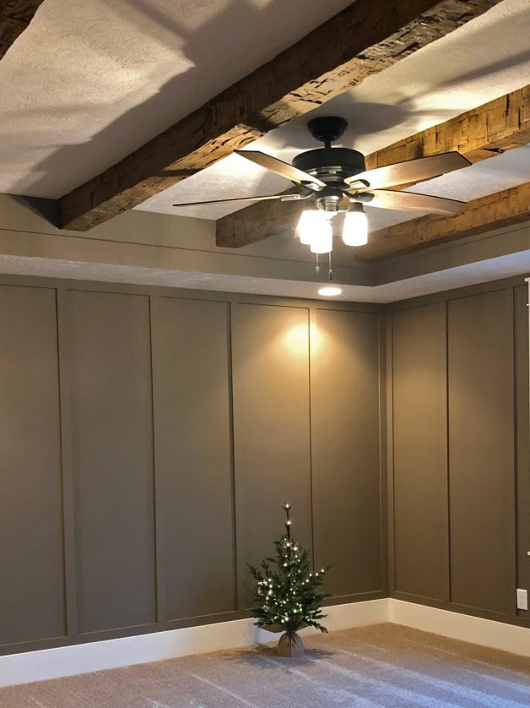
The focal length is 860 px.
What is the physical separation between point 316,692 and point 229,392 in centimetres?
210

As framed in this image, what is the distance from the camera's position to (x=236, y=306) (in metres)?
6.11

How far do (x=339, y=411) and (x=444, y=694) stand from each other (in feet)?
7.70

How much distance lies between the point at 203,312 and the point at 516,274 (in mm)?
2109

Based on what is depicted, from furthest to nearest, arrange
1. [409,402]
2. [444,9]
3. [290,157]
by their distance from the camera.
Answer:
[409,402] > [290,157] > [444,9]

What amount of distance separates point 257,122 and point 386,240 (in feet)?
8.77

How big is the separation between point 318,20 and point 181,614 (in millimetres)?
4165

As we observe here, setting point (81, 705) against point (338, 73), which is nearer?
point (338, 73)

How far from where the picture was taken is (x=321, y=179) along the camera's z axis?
3.66 meters

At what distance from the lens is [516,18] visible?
8.83 feet

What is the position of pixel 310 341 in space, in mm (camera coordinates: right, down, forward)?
(337, -92, 6438)

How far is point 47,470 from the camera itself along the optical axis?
17.4ft

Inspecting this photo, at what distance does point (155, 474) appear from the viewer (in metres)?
5.68

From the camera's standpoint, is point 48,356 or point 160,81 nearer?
point 160,81

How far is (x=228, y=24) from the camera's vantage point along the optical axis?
2.69 meters

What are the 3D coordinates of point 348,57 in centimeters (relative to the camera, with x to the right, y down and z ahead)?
(25, -89, 259)

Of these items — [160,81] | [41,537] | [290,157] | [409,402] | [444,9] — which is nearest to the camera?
[444,9]

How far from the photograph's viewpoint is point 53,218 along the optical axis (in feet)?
15.7

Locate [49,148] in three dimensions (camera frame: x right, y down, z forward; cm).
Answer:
(-97, -92, 387)

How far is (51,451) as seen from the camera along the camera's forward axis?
17.4 ft

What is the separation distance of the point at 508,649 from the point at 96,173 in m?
3.94

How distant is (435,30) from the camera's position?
2.39m

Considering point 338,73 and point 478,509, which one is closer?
point 338,73
